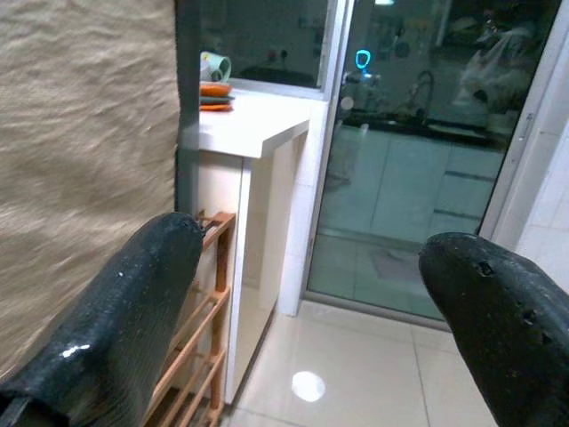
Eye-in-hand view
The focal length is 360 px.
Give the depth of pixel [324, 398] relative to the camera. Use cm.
103.1 cm
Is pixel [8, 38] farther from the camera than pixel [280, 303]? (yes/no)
No
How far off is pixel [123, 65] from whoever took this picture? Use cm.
35.1 cm
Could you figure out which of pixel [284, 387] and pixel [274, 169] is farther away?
Pixel [284, 387]
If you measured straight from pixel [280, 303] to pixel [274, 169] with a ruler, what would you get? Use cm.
62.1 cm
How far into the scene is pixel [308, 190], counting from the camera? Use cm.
116.2 cm
